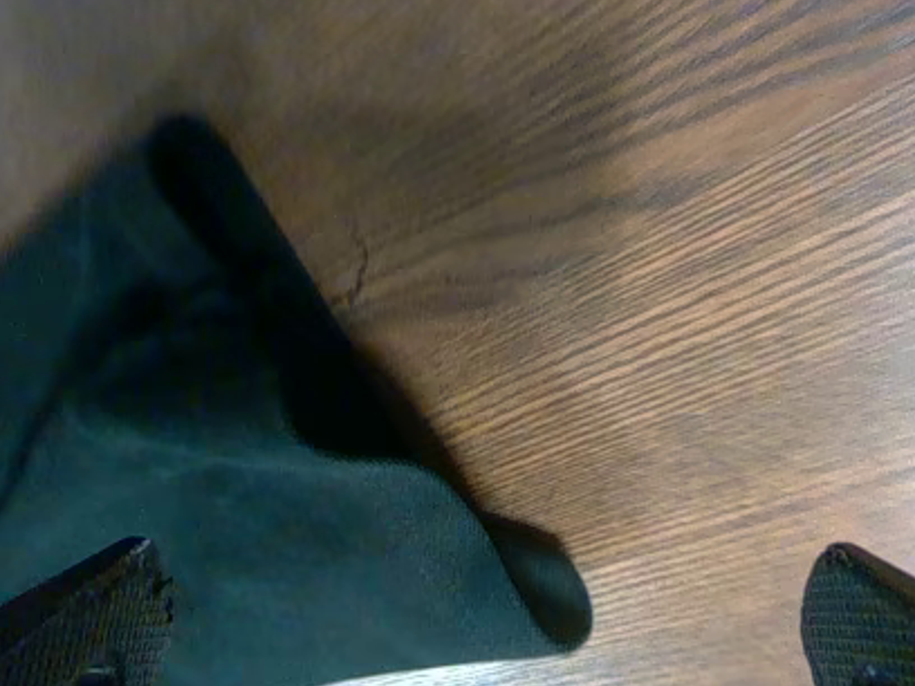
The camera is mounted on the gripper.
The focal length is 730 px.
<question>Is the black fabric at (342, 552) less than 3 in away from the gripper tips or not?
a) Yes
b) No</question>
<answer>b) No</answer>
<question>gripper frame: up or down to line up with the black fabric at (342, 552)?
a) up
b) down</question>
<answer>b) down</answer>
